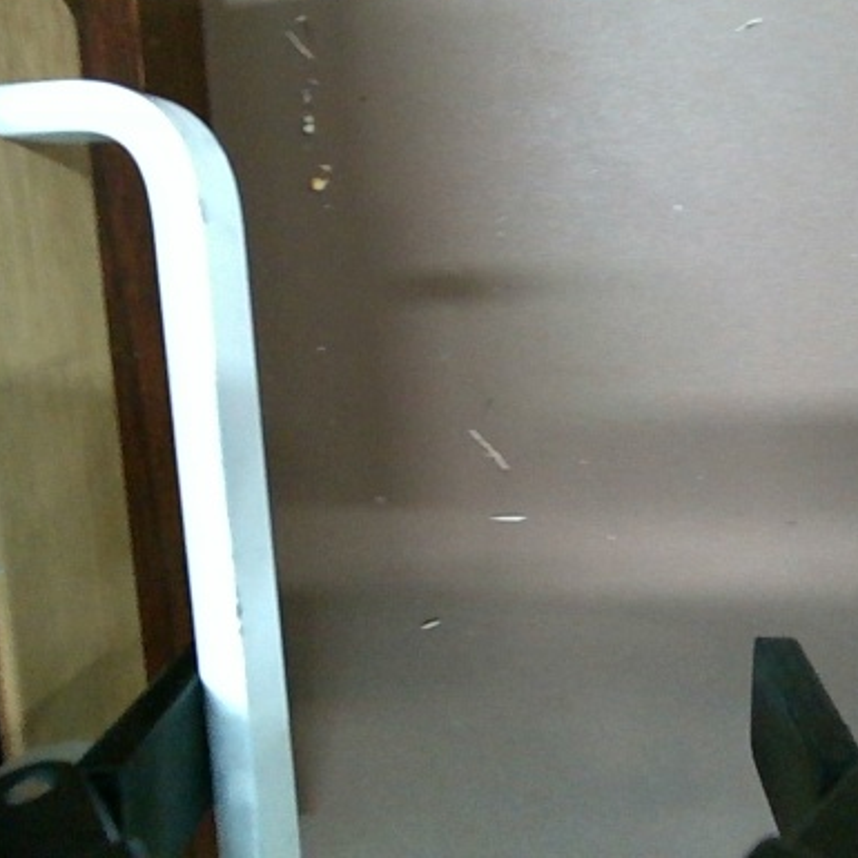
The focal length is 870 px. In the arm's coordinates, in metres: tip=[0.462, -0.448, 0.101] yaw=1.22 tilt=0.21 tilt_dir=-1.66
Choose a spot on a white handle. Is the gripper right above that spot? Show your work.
White handle: at (199, 235)
Going straight down, the gripper lands at: (594, 479)
Error right in the image ≈ -0.032 m
Error up in the image ≈ 0.082 m
Image right, in the arm's axes = (cos(yaw), sin(yaw)) = (cos(1.22), sin(1.22)) = (0.344, 0.939)
Image up, in the arm's axes = (-sin(yaw), cos(yaw)) = (-0.939, 0.344)
Move = error right × image right + error up × image up = -0.032 × (0.344, 0.939) + 0.082 × (-0.939, 0.344) = (-0.088, -0.002) m
New position = tip + move = (0.462, -0.448) + (-0.088, -0.002) = (0.374, -0.450) m
Distance to move = √((-0.088)² + (-0.002)²) = 0.088 m
Lined up (within 0.02 m)? 0.088 ≥ 0.02, so no
